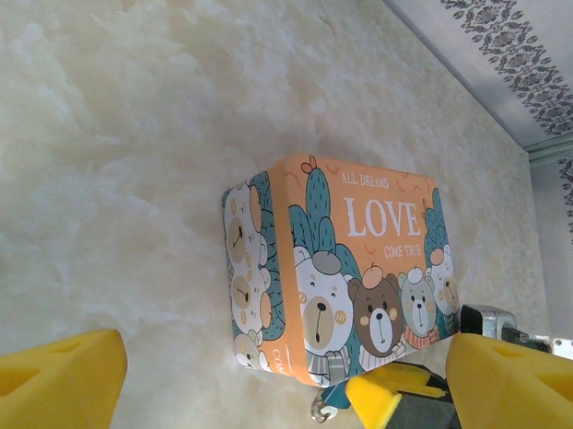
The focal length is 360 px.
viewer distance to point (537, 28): 543 millimeters
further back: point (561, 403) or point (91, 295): Point (91, 295)
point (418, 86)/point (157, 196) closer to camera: Point (157, 196)
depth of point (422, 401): 222 millimeters
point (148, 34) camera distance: 244 millimeters
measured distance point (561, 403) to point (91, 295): 199 millimeters
